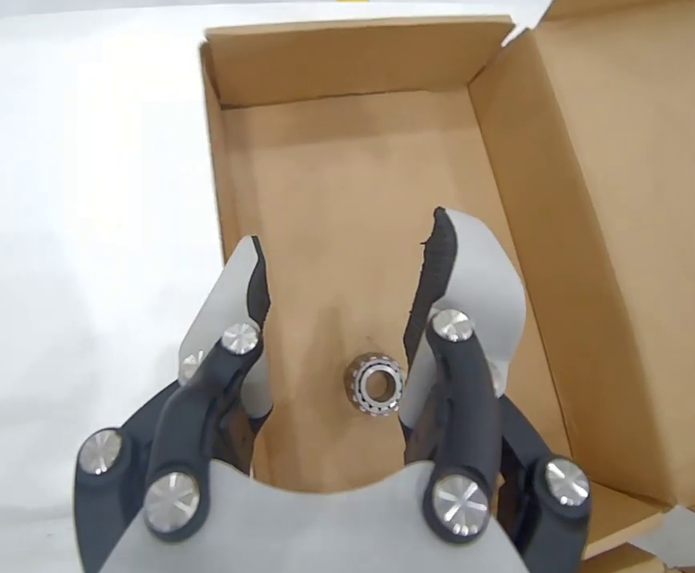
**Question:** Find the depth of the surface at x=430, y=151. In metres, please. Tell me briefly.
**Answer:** About 0.282 meters from the camera.

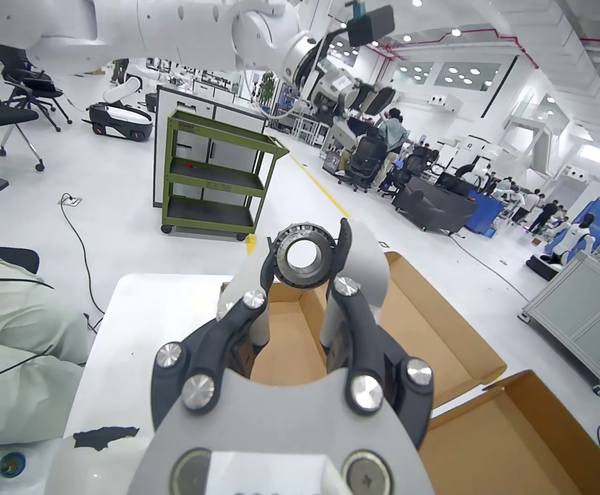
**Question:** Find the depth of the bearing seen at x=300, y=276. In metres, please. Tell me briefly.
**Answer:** About 0.121 meters from the camera.

